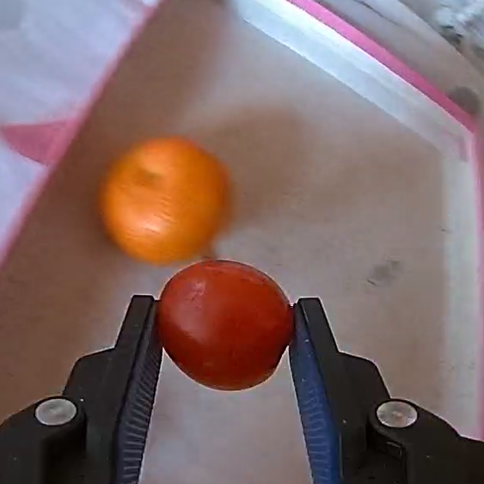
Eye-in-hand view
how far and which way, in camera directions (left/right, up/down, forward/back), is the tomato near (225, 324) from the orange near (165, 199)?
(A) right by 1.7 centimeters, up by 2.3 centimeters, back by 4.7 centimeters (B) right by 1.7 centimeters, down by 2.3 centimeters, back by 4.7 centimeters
(B) right by 1.7 centimeters, down by 2.3 centimeters, back by 4.7 centimeters
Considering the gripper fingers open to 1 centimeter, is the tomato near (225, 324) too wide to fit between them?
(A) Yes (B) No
(A) Yes
